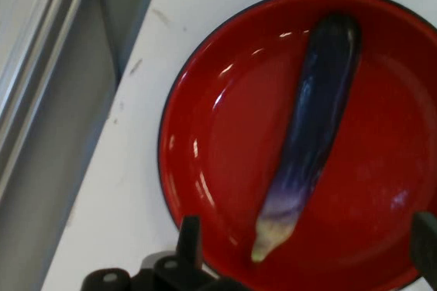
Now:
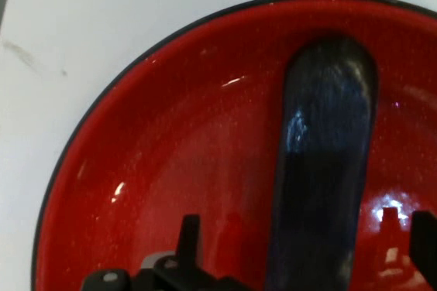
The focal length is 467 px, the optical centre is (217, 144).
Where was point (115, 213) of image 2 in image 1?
[205, 107]
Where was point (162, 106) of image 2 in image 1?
[240, 48]
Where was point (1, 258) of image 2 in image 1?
[135, 131]
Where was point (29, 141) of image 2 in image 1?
[160, 66]
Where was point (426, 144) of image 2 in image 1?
[389, 82]
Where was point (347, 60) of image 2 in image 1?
[345, 26]
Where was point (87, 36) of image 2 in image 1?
[201, 9]
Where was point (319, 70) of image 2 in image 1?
[329, 30]
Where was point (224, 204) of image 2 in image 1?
[268, 108]
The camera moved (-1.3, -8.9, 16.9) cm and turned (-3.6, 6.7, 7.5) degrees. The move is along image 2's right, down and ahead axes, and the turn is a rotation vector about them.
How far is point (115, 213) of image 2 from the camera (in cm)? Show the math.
Match in image 1: (205, 107)
Lens distortion: small
Without the rotation = (205, 107) rotated by (3.6, -6.7, -7.5) degrees = (143, 82)
Shift in y = 82 - 213 = -131 px
Pixels from centre = 82 - 144 = -62 px
Depth = (focal length * move down - pixels from centre * move ahead) / shift = (467 * (-8.9) - (-62) * 16.9) / (-131) = (-4156.3 - (-1047.8)) / (-131) = -3108.5 / (-131) = 23.7 cm
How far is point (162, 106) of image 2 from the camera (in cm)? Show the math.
Match in image 1: (240, 48)
Lens distortion: small
Without the rotation = (240, 48) rotated by (3.6, -6.7, -7.5) degrees = (170, 18)
Shift in y = 18 - 106 = -88 px
Pixels from centre = 18 - 144 = -126 px
Depth = (focal length * move down - pixels from centre * move ahead) / shift = (467 * (-8.9) - (-126) * 16.9) / (-88) = (-4156.3 - (-2129.4)) / (-88) = -2026.9 / (-88) = 23.0 cm
